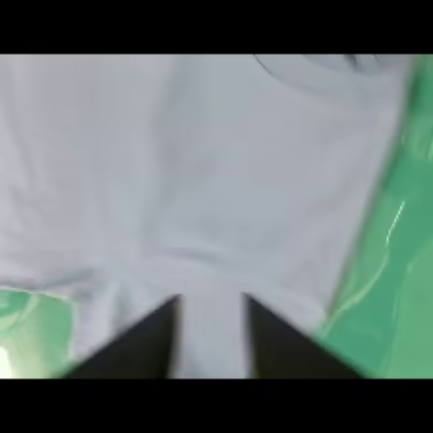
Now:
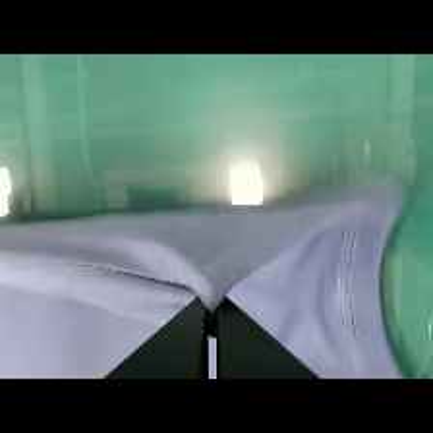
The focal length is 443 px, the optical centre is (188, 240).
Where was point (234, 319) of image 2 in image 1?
on the gripper
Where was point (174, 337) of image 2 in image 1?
on the gripper
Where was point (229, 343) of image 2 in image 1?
on the gripper
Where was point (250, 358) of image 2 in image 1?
on the gripper
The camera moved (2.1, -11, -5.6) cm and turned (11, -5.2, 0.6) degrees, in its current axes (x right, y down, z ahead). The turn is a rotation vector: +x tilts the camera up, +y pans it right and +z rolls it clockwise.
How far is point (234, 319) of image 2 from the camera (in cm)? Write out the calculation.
Same point in image 1: it moves with the camera, so can't triangulate
Estimated depth ~ 13.8 cm
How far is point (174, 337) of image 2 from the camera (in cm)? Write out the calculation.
Same point in image 1: it moves with the camera, so can't triangulate
Estimated depth ~ 12.6 cm
